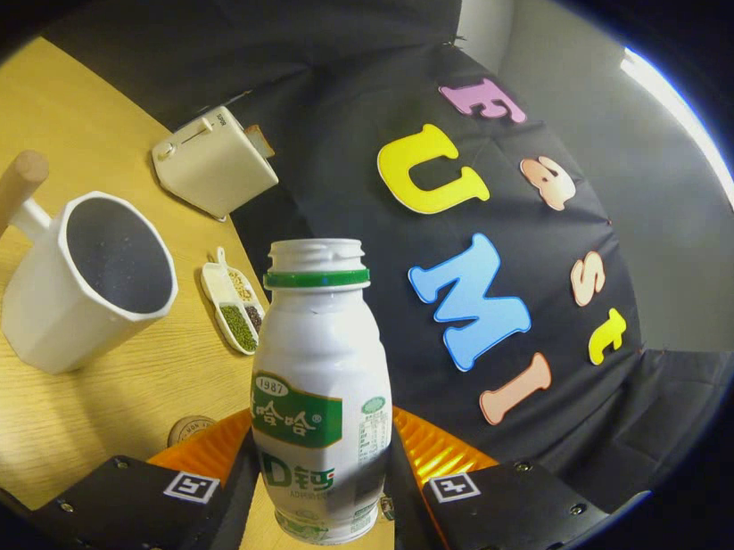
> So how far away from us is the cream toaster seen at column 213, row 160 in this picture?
36.6 cm
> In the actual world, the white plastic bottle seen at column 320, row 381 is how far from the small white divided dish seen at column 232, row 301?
38.0 cm
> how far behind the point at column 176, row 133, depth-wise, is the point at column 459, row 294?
39.5 cm
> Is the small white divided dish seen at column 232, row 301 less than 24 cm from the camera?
no
